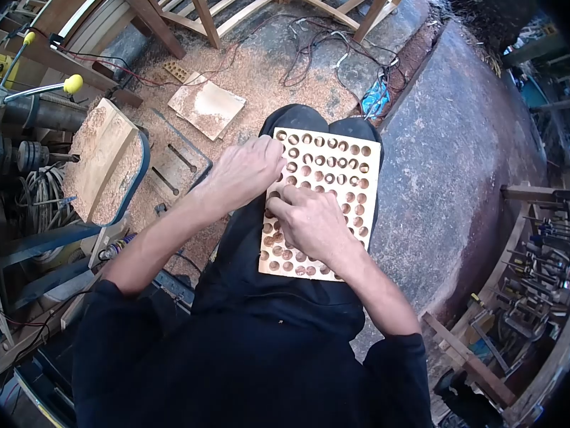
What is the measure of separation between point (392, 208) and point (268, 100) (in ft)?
2.129

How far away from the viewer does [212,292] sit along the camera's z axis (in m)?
0.360

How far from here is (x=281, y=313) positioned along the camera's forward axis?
35.0 centimetres

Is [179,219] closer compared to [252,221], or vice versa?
[179,219]

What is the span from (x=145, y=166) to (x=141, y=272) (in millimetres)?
238

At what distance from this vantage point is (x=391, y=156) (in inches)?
31.18

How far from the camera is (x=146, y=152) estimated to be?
0.371 metres

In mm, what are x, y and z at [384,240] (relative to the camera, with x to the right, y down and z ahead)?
(405, 108, 826)

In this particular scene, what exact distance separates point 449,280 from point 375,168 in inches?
38.06

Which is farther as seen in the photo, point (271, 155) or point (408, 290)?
point (408, 290)

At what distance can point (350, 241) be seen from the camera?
0.277m

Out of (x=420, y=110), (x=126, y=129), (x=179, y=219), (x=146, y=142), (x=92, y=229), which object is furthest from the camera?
(x=420, y=110)

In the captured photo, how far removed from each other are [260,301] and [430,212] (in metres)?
0.847

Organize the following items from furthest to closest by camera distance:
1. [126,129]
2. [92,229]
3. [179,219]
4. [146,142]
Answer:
[92,229], [146,142], [126,129], [179,219]

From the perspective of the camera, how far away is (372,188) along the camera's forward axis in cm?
32.8

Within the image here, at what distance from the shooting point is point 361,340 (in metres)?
0.860

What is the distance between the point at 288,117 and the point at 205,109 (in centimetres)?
51.0

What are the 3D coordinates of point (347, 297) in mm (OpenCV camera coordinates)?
(114, 151, 370)

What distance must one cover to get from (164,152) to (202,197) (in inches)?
24.16

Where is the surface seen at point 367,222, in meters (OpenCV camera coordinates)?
(0.132, 0.013, 0.336)

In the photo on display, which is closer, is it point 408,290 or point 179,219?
point 179,219

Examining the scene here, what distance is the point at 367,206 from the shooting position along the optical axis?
332 mm

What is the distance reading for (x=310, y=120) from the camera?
1.124ft
